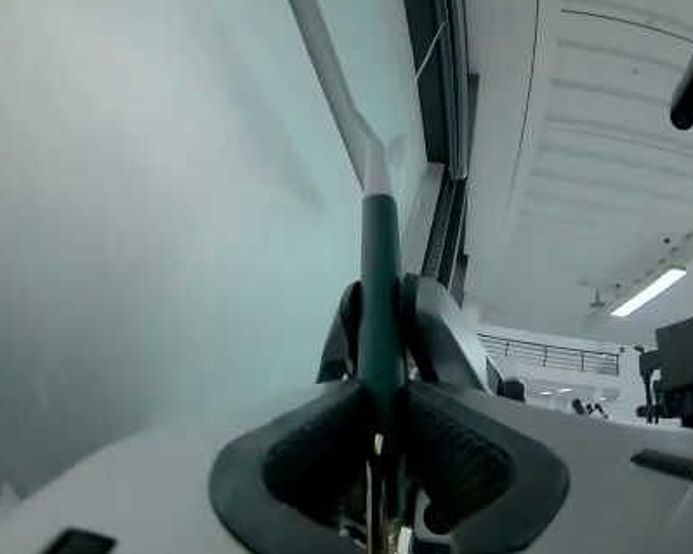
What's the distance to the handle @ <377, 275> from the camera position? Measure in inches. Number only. 4.5
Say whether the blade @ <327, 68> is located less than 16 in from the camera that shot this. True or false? True
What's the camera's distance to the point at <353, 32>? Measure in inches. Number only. 10.0
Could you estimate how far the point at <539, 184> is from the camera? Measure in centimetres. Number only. 153.8
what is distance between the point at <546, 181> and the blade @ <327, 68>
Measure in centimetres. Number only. 197.6
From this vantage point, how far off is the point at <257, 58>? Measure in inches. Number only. 6.5
